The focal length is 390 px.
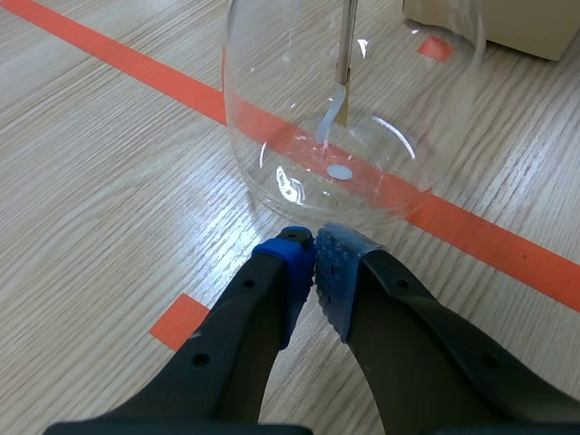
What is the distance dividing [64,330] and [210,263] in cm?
6.3

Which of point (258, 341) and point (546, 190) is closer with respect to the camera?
point (258, 341)

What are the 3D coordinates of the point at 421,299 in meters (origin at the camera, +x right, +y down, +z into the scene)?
(0.036, 0.022, 0.105)

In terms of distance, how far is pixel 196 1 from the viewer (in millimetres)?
294

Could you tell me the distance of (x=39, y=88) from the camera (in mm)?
244

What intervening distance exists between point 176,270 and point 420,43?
0.656 ft

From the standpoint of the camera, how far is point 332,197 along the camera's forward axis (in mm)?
178

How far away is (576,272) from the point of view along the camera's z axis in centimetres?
15.1

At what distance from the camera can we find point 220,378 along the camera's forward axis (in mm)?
78

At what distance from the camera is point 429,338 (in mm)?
92

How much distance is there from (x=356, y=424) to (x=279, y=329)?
0.131 ft

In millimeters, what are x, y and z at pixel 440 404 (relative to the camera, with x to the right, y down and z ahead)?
(35, 44, 89)

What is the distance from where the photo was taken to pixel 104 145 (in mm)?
210

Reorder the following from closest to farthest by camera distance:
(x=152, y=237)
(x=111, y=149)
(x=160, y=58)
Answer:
(x=152, y=237), (x=111, y=149), (x=160, y=58)

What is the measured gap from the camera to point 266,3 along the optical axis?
28.3 centimetres

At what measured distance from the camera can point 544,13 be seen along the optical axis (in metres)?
0.209

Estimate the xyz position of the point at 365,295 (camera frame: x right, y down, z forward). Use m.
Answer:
(0.024, 0.025, 0.123)

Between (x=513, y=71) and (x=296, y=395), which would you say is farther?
(x=513, y=71)

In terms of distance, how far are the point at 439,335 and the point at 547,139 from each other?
152 millimetres

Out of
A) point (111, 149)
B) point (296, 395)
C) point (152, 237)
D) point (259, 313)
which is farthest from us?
point (111, 149)

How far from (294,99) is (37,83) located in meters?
0.169

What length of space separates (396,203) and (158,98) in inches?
5.95

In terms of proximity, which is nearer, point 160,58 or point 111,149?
point 111,149
